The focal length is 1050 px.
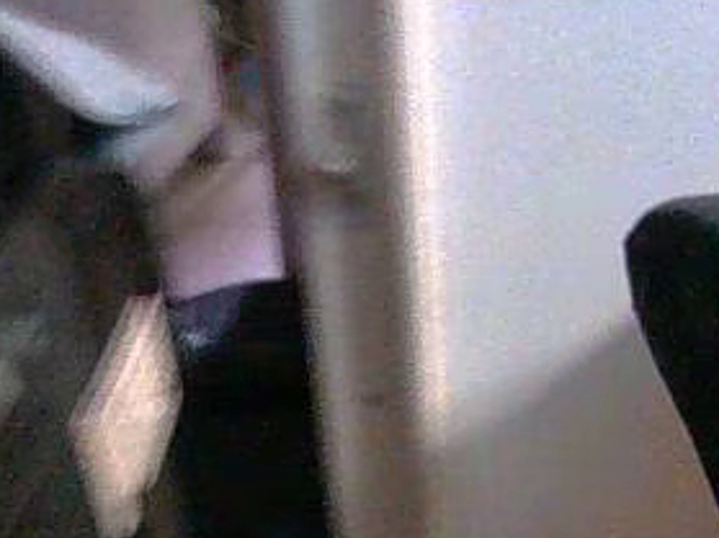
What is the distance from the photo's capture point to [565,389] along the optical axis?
0.45 m

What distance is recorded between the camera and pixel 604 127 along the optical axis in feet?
1.25

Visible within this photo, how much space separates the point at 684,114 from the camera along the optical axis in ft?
1.23

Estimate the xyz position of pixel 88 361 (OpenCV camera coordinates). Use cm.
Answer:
(-7.9, 2.7, 30.0)

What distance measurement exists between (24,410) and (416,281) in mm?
198

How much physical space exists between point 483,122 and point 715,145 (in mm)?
79

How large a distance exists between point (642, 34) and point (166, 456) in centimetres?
21.6

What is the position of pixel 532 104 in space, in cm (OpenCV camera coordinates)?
(6.2, -6.0, 38.3)

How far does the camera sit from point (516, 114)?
0.39 meters

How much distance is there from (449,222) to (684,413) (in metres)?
0.32

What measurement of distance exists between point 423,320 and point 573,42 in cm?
13.2

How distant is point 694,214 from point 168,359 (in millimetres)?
281

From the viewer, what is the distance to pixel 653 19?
0.36m

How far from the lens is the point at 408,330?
44.2 cm

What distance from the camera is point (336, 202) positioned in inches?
16.14

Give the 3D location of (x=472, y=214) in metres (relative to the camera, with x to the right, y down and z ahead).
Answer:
(0.043, -0.021, 0.414)

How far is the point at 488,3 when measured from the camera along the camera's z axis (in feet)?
1.20

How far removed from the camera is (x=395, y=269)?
16.76 inches
